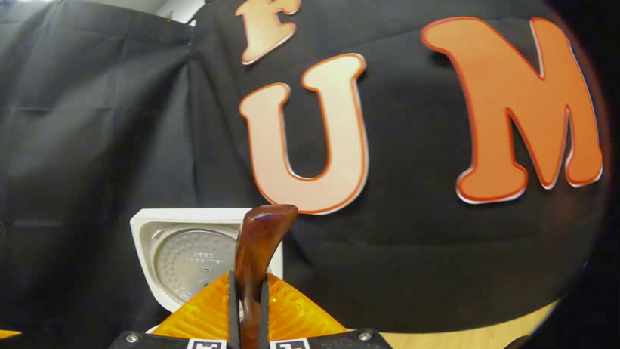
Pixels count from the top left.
Find the depth of the spot at x=199, y=315. Answer in centimeters. Just the number.
=> 8
what depth is the spot at x=353, y=254 at
Answer in centimeters. Just the number.
=> 35
which one closer to camera, the spot at x=255, y=34 or the spot at x=341, y=50?
=> spot at x=341, y=50
How much distance separates the camera from the spot at x=111, y=108? Answer in centimeters. Just the number.
=> 44
Depth of the spot at x=104, y=13 from the viewer? Answer in centimeters. Just the number.
=> 36
Quick check: how far is the spot at x=414, y=267 from the spot at x=341, y=50? Answer in centimeters. Just the number.
=> 37
Let me know the depth of the spot at x=414, y=267. Answer in centimeters. Just the number.
=> 31
What is the Euclidean distance between the spot at x=199, y=315 and the spot at x=104, y=13? Answer in centimeters. Just the number.
=> 85
